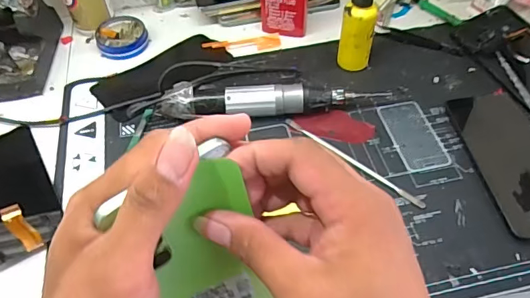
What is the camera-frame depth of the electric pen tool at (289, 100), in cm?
46.7
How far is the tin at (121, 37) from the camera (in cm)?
55.7
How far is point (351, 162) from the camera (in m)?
0.431
